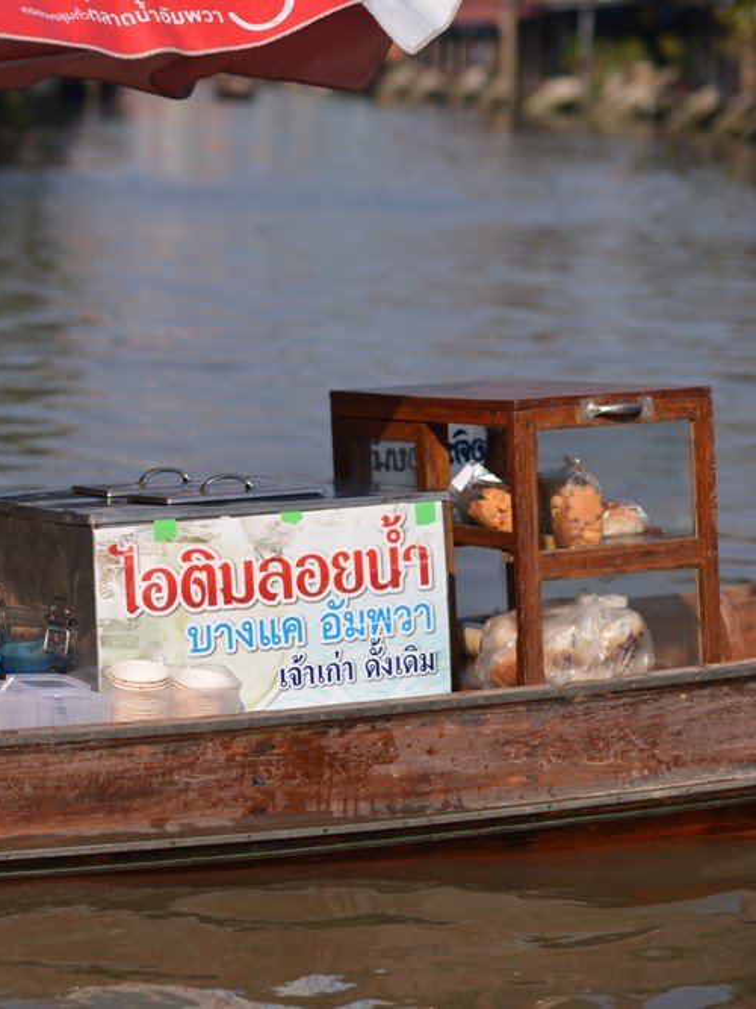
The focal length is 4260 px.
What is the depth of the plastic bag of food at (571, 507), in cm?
1189.8
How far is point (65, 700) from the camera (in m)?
11.211
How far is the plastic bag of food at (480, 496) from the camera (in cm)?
1208.6
